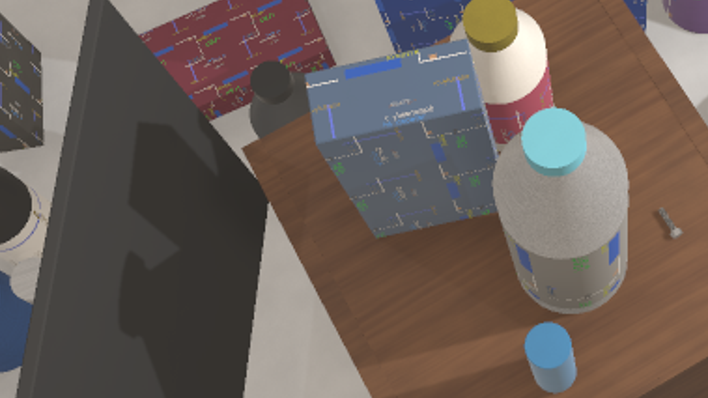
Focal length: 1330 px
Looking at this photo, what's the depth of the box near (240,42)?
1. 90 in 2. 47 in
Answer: 2
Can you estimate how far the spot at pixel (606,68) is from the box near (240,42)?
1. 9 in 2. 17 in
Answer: 2
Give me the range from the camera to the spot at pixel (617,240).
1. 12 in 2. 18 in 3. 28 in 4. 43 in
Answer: 3
